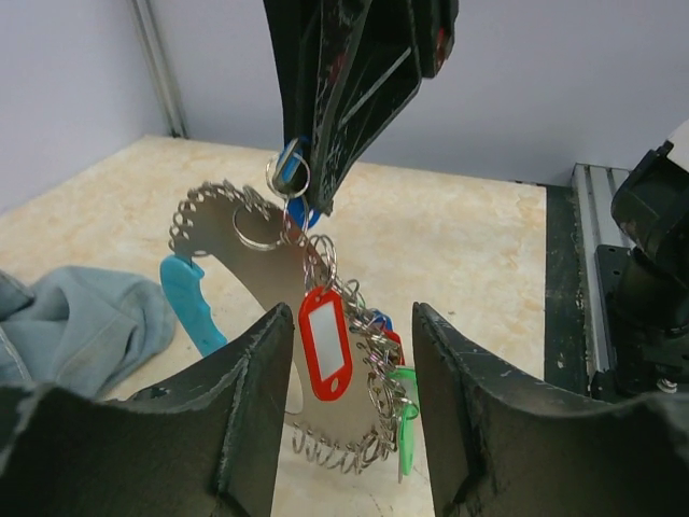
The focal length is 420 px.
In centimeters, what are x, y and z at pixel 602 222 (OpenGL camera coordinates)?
(31.3, 4.6, -51.7)

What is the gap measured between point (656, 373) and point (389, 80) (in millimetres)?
323

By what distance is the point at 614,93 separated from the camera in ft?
1.83

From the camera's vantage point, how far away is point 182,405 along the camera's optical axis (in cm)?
6.5

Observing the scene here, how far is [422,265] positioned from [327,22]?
34.7 centimetres

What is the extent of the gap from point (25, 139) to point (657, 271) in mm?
781

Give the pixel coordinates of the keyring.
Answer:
(326, 343)

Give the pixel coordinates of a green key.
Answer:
(407, 415)

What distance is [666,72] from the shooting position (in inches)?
20.73

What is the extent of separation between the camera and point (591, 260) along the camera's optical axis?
462 millimetres

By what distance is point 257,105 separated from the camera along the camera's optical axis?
75.5 centimetres

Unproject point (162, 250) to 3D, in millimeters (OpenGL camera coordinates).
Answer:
(-226, 11, -504)

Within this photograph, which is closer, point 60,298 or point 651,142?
point 60,298

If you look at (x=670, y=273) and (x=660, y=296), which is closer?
(x=670, y=273)

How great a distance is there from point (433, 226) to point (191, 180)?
37.5 centimetres

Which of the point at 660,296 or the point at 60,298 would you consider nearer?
the point at 660,296

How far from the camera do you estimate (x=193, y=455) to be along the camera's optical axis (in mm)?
62

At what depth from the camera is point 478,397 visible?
0.247 feet

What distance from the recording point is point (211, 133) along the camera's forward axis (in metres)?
0.83
